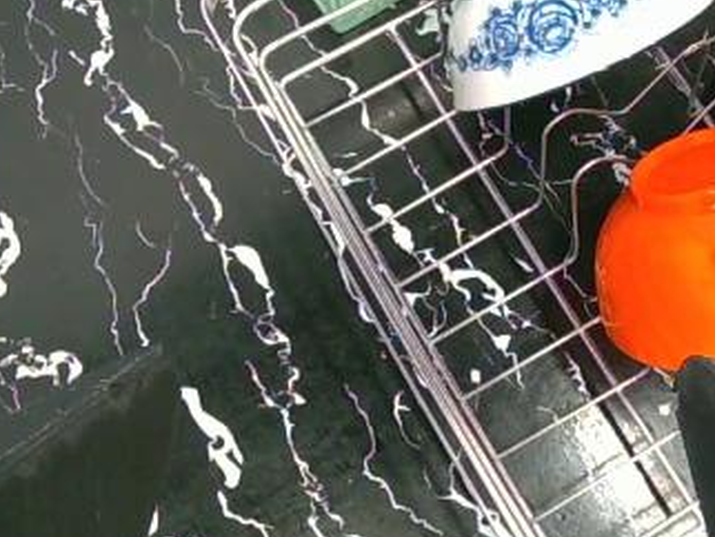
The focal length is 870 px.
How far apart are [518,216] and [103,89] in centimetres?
22.5

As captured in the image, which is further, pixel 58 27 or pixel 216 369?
pixel 58 27

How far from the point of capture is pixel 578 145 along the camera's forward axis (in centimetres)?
43.1

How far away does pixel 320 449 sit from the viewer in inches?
16.06

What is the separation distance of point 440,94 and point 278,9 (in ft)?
0.324

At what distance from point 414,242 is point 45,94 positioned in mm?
208

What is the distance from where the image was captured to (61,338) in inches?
17.01

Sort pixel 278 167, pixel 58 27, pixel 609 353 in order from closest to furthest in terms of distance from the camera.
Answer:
pixel 609 353
pixel 278 167
pixel 58 27

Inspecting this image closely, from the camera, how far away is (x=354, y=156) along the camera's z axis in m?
0.441

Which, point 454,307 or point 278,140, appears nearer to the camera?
point 454,307

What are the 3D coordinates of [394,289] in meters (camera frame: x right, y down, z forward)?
(0.018, 0.010, 0.415)

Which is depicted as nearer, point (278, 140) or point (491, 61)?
point (491, 61)

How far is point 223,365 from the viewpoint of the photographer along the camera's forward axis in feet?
1.383

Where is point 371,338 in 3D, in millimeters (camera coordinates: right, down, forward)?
(8, 33, 418)

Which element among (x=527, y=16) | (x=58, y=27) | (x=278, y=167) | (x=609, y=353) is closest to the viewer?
(x=527, y=16)

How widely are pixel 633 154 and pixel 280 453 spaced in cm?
22.7

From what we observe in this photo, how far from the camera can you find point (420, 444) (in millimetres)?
404

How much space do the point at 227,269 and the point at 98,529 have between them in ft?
1.044

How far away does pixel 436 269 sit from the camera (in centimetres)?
42.3

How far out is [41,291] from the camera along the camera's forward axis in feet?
1.439

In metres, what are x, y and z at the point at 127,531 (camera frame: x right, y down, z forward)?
(-0.033, 0.038, 0.128)

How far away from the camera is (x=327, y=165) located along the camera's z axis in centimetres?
43.9

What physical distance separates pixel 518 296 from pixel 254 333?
129 mm
